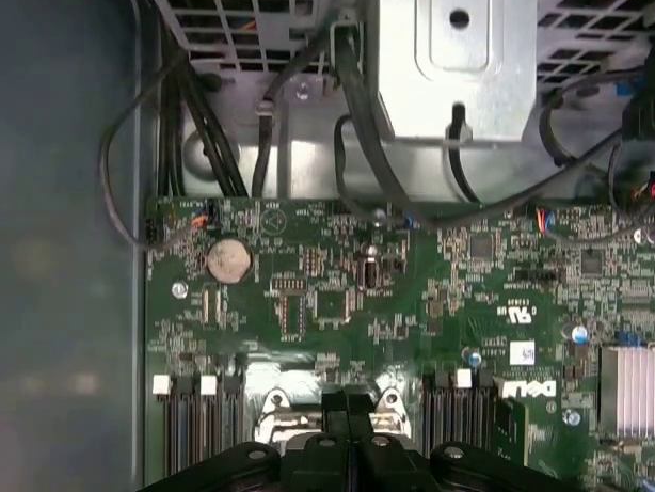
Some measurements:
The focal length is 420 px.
Behind pixel column 268, row 30, at a greater camera distance, sits pixel column 623, row 218, by 4.6 cm.
Behind the metal drive cage seen at column 457, row 64, at a greater camera distance, sits pixel column 569, row 387, by 8.9 cm.
Given pixel column 488, row 105 and pixel column 434, row 263, the farther one from the lens is pixel column 434, row 263.
The distance between the lens and pixel column 317, row 254 is 20.5 cm.
From the lens, pixel column 197, row 458 is about 19.8 cm away.
The segment joining pixel column 197, row 458 and the metal drive cage seen at column 457, row 64 has a length of 19.9 cm.
